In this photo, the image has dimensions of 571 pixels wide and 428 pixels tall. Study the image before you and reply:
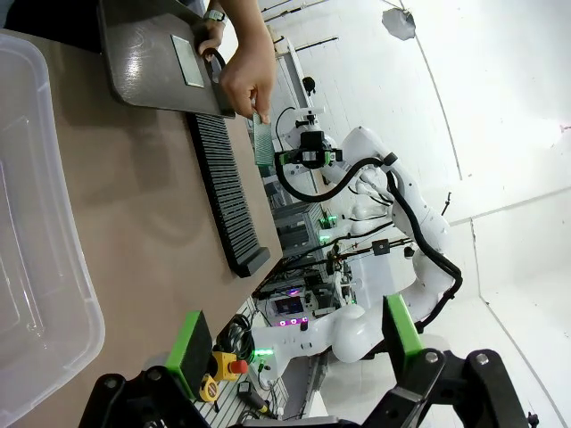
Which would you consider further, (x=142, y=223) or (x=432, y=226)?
(x=432, y=226)

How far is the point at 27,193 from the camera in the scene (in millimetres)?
268

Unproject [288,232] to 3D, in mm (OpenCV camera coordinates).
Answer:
(25, 121, 2898)

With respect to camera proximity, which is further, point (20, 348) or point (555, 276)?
point (555, 276)

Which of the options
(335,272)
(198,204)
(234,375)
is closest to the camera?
(198,204)

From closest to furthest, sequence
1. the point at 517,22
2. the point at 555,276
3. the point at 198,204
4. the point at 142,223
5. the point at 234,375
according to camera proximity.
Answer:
the point at 142,223
the point at 198,204
the point at 234,375
the point at 517,22
the point at 555,276

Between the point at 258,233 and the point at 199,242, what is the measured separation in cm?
34.1

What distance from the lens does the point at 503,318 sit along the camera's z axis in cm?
331.1

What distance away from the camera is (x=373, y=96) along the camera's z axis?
151.95 inches

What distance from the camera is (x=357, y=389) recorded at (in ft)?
11.132

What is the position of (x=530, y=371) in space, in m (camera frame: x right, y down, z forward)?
(2.417, 1.509, 2.270)

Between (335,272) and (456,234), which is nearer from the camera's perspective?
(335,272)

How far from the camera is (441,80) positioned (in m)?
3.580

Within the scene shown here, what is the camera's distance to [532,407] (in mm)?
1848

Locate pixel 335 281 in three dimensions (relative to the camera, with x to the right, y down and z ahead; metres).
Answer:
(0.425, 0.531, 2.688)

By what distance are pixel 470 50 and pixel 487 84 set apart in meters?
0.502

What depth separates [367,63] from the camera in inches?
148.09

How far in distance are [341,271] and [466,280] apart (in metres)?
2.560

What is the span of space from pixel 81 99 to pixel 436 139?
4.160 meters

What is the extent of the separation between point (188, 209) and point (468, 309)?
14.585ft

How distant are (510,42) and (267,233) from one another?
4.471 metres

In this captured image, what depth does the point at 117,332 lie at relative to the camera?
0.399 metres

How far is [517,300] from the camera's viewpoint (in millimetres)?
3532
